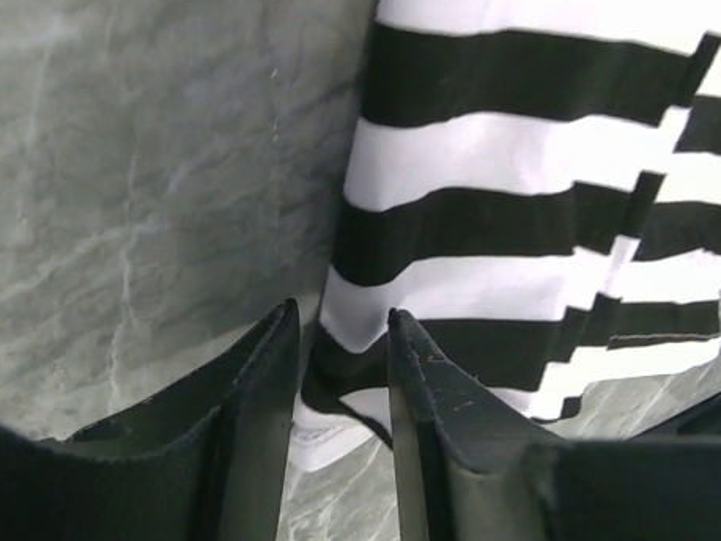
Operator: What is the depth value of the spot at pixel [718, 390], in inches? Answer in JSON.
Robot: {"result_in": 14.4}
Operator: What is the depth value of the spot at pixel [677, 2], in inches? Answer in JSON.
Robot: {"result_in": 5.7}
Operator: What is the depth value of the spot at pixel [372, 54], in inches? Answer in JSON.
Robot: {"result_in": 5.0}
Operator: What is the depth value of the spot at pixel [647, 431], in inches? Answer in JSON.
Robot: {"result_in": 13.7}
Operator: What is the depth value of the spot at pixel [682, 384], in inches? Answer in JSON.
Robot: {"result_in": 13.0}
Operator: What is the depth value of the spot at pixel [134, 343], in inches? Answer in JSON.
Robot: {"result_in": 5.6}
